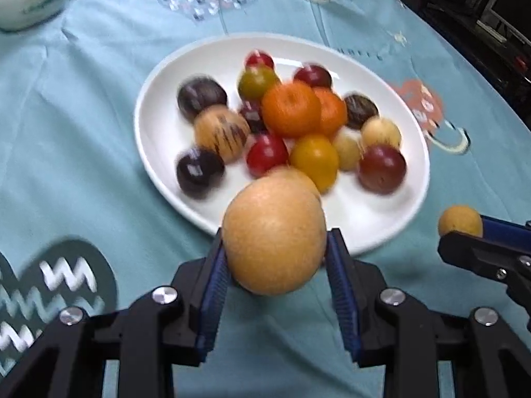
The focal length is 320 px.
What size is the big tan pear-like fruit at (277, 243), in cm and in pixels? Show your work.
True size ≈ 4.1 cm
Opposite edges: (261, 177), (289, 292)
Size in the image = √((289 - 261)² + (292 - 177)²) = 118 px
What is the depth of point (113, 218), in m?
0.203
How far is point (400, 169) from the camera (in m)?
0.243
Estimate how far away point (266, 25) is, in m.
0.436
